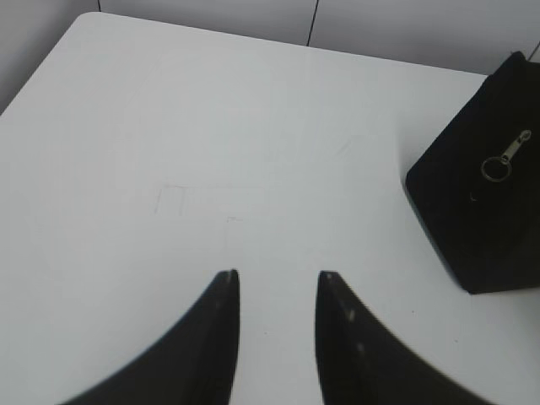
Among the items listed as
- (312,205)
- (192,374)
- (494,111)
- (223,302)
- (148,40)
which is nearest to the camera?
(192,374)

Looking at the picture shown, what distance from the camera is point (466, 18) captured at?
68.9cm

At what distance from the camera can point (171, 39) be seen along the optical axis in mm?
695

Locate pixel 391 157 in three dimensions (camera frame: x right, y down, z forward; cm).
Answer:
(15.7, -4.4, 54.9)

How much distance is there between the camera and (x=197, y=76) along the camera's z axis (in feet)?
2.06

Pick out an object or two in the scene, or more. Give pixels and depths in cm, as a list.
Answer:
- zipper (505,159): 35.5 cm

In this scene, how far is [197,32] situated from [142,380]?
28.72 inches

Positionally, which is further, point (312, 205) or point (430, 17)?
point (430, 17)

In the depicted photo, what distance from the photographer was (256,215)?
457 millimetres

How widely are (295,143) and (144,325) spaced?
29.4cm

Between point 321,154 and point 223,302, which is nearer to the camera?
point 223,302

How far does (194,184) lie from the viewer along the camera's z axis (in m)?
0.48

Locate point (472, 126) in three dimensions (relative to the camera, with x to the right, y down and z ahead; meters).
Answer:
(0.187, -0.059, 0.389)

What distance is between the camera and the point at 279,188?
48.8cm

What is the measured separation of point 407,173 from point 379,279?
6.11 inches

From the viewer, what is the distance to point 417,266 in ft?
1.42

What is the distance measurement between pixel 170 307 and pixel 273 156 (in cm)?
23.1

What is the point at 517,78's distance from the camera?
34.0cm
